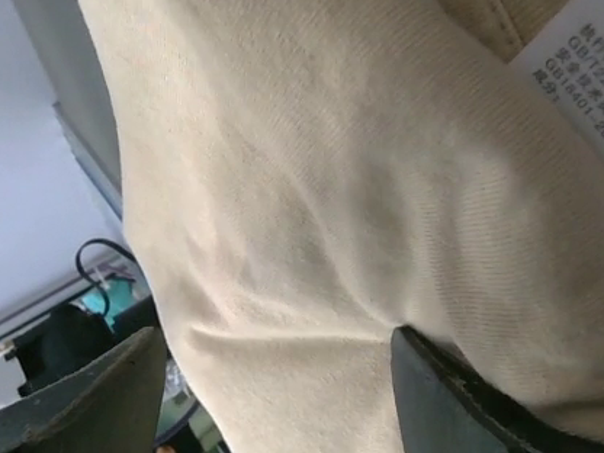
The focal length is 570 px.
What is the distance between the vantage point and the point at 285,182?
13.4 centimetres

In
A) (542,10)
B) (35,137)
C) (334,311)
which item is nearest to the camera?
(542,10)

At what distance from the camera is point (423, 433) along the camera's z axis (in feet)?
0.384

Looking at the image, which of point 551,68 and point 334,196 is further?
point 334,196

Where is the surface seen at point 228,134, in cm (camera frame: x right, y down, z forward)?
(-1.8, -2.3, 14.1)

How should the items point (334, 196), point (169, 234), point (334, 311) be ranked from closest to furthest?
1. point (334, 196)
2. point (334, 311)
3. point (169, 234)

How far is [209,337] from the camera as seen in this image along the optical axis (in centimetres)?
20.5

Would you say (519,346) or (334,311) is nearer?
(519,346)

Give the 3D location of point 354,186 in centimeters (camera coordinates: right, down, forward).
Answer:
(1.0, -0.8, 11.3)

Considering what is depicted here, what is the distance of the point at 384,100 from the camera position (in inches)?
3.83

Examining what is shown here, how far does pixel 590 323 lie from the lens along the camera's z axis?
0.083 metres

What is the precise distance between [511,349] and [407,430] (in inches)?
1.84

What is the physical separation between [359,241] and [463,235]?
2.8 cm

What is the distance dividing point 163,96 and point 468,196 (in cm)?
9.7

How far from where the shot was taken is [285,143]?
12.2cm

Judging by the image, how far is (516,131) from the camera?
0.084 m

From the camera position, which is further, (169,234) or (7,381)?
(7,381)

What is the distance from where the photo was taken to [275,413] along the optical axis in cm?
19.2

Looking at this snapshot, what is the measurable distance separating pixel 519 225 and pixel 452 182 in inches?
0.54

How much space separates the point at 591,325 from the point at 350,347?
87 millimetres

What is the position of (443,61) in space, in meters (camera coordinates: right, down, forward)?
(0.022, -0.025, 0.089)

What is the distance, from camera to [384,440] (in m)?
0.163
